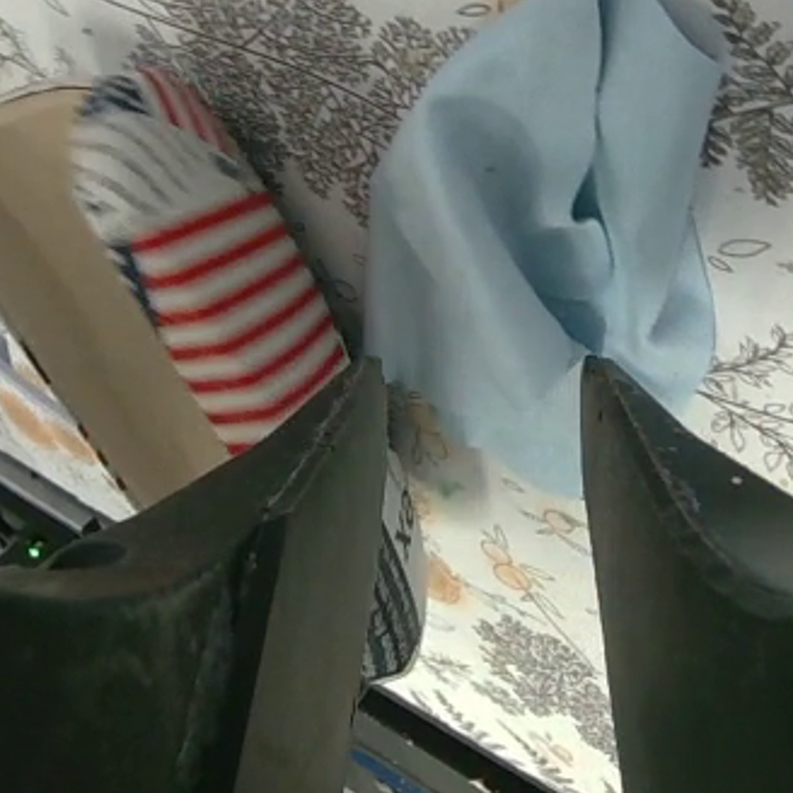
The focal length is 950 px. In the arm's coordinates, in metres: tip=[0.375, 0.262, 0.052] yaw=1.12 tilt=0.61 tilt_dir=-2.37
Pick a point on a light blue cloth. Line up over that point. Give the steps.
Light blue cloth: pixel (535, 247)
Spot straight below the gripper: (588, 260)
Offset right in the image ≈ -0.009 m
Offset up in the image ≈ 0.001 m
Image right, in the arm's axes = (cos(yaw), sin(yaw)) = (cos(1.12), sin(1.12)) = (0.436, 0.900)
Image up, in the arm's axes = (-sin(yaw), cos(yaw)) = (-0.900, 0.436)
Move = offset right × image right + offset up × image up = -0.009 × (0.436, 0.900) + 0.001 × (-0.900, 0.436) = (-0.005, -0.008) m
Goal = tip + move = (0.375, 0.262) + (-0.005, -0.008) = (0.370, 0.254) m
Length of the move = √((-0.005)² + (-0.008)²) = 0.009 m
Lined up before moving (within 0.02 m)? 0.009 < 0.02, so yes
